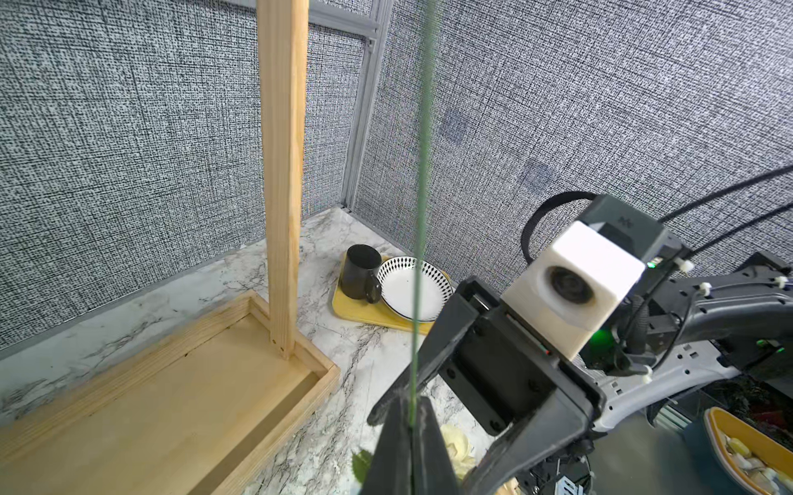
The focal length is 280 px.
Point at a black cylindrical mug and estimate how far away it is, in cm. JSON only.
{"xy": [364, 260], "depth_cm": 62.5}
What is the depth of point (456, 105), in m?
0.670
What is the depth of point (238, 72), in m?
0.506
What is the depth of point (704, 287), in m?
0.298
